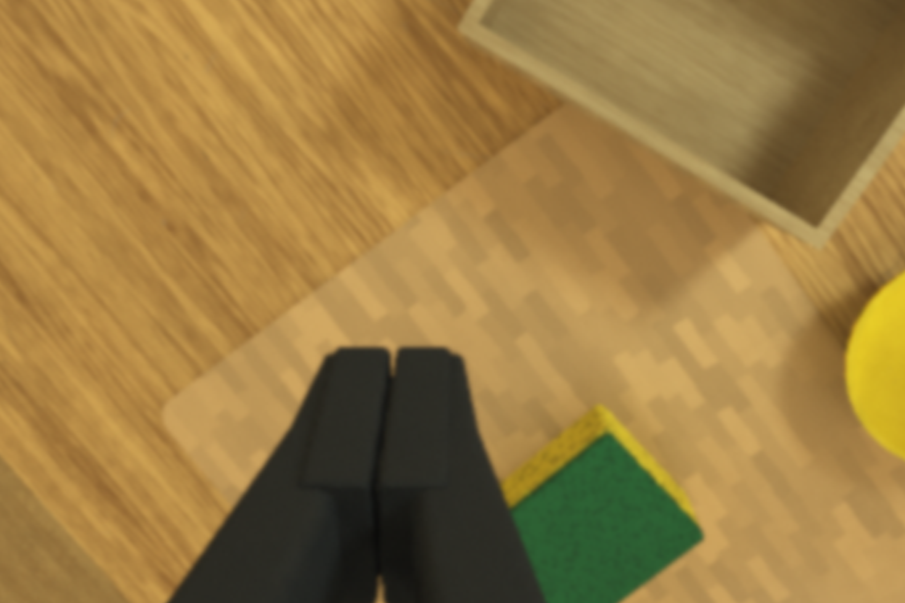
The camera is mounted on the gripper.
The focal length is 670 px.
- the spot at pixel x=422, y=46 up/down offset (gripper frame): 0.016 meters up
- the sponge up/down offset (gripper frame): 0.176 meters down
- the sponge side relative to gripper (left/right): right
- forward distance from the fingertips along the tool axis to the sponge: 0.130 meters
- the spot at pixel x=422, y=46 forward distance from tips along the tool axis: 0.225 meters
